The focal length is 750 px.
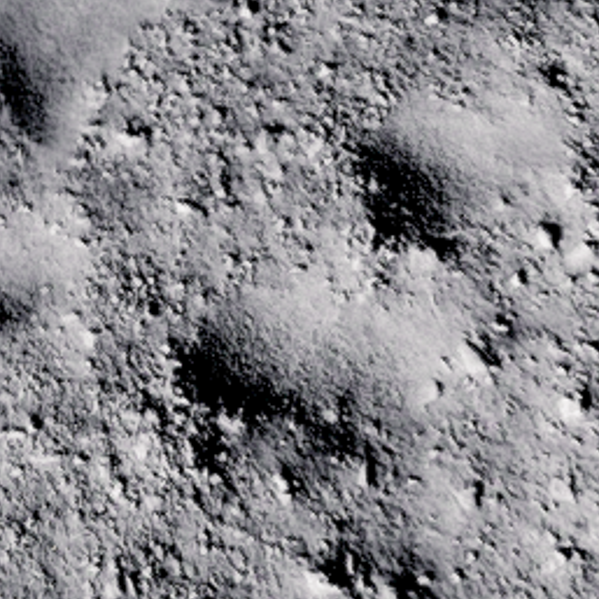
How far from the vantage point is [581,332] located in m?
2.62

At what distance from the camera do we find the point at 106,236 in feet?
11.6

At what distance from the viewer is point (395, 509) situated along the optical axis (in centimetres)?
257

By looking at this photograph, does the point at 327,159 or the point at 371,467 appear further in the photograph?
the point at 327,159

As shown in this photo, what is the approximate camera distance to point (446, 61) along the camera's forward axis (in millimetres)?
3293

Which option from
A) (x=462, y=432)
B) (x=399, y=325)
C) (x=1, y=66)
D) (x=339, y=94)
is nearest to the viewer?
(x=462, y=432)

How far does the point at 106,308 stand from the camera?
336 centimetres

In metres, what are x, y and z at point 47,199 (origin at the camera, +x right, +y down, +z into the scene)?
(-1.27, -0.49, 3.77)

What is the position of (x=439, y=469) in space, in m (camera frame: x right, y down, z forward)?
(0.49, 0.60, 2.58)

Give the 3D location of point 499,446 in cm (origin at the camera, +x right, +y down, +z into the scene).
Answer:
(69, 51, 255)

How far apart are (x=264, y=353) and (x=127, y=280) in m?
0.81

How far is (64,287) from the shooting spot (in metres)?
3.50

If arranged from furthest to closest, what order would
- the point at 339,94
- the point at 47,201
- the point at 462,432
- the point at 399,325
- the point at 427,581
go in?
1. the point at 47,201
2. the point at 339,94
3. the point at 399,325
4. the point at 462,432
5. the point at 427,581

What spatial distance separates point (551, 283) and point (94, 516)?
199 cm

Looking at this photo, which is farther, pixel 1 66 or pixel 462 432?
pixel 1 66

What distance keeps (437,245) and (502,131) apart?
0.54m

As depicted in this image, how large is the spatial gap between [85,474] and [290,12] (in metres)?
2.36

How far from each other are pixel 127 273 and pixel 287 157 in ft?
2.94

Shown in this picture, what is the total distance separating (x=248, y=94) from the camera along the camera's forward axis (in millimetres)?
3600

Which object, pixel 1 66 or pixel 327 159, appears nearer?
pixel 327 159

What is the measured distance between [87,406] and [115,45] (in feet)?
6.58

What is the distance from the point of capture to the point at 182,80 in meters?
3.78

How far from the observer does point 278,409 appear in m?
2.88
